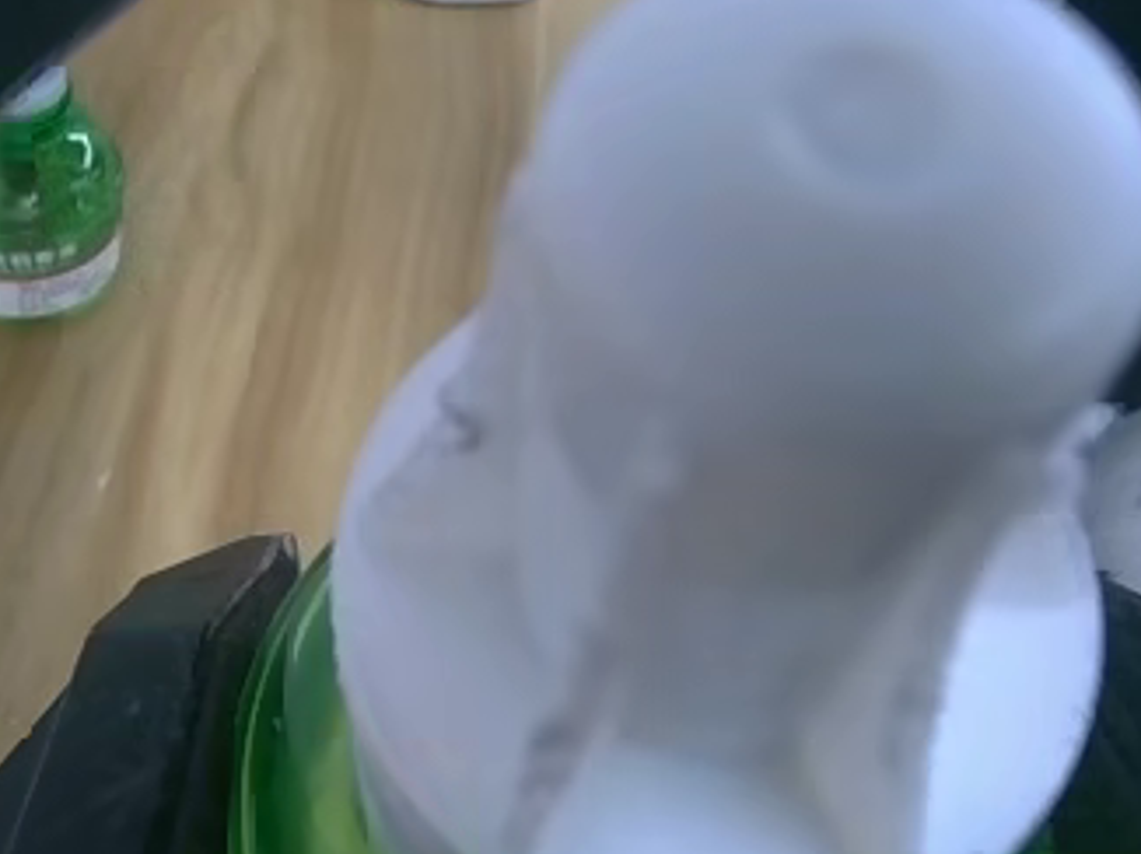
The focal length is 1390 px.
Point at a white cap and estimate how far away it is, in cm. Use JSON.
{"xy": [684, 747], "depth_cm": 5.8}
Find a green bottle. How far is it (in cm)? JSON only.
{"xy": [15, 229], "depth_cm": 27.7}
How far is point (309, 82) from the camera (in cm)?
36.5
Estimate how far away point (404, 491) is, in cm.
6.3
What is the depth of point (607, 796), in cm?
5.7
